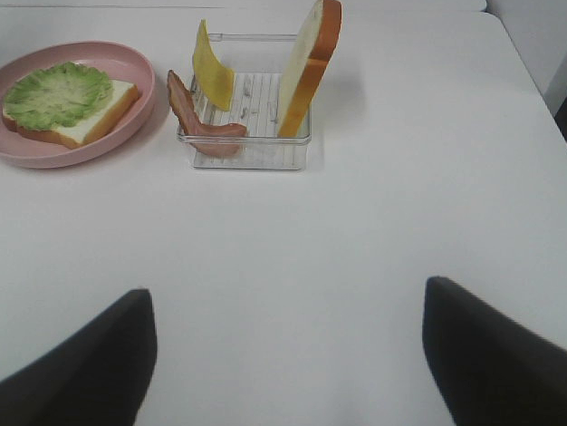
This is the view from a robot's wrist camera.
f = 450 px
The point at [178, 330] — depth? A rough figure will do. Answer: 0.37 m
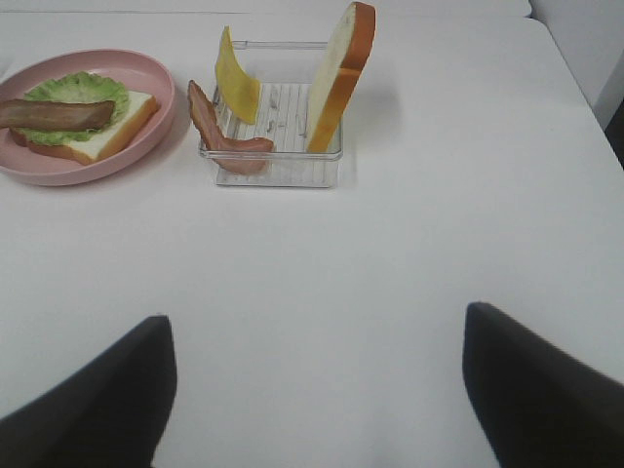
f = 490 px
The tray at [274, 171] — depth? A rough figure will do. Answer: 0.46 m
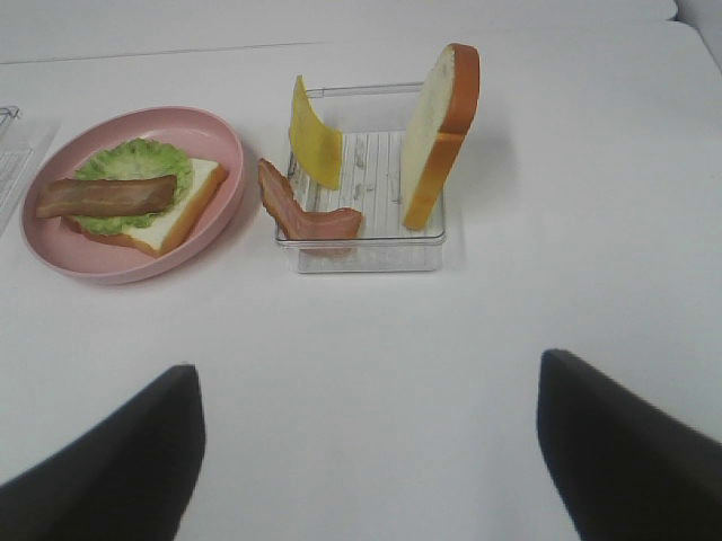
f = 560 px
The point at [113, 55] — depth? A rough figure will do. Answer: 0.70 m
